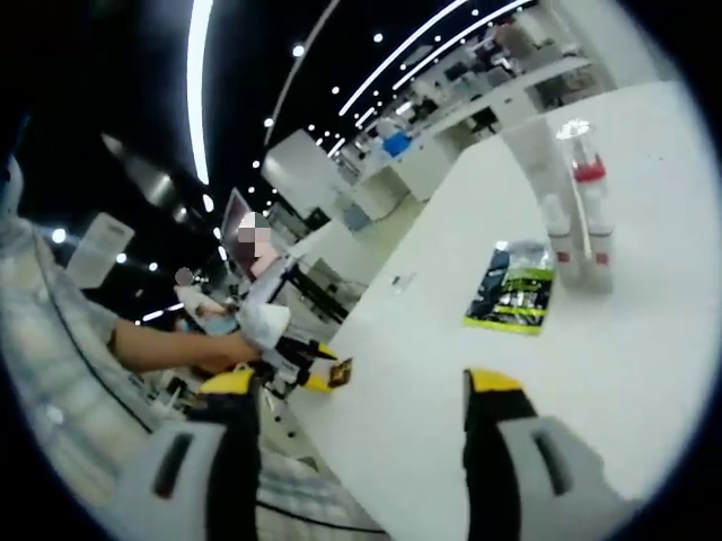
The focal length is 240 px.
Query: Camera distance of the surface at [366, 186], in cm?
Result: Estimated at 343.8 centimeters.
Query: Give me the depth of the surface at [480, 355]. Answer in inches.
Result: It's 9.5 inches away.
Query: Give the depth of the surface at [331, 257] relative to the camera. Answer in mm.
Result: That's 2022 millimeters.
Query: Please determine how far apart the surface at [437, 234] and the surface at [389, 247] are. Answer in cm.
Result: Around 219.0 centimeters.
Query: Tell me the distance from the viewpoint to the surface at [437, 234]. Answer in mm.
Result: That's 542 millimeters.
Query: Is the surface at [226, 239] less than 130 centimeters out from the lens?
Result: Yes
